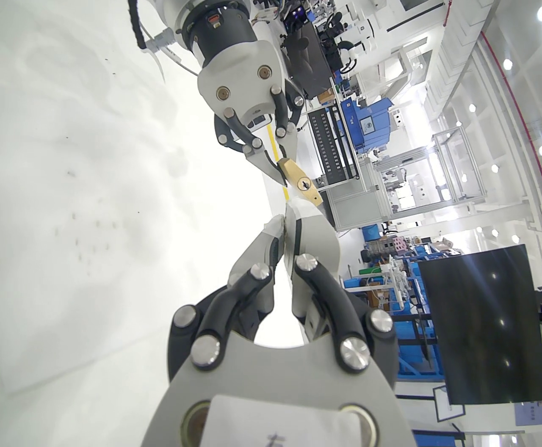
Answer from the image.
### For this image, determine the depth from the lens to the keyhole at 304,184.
Around 0.18 meters.

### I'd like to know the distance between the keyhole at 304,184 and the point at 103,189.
Around 0.26 meters.

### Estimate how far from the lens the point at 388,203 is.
Around 2.67 meters.

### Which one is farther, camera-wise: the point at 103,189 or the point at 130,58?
The point at 130,58.

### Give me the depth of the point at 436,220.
Around 5.30 meters.

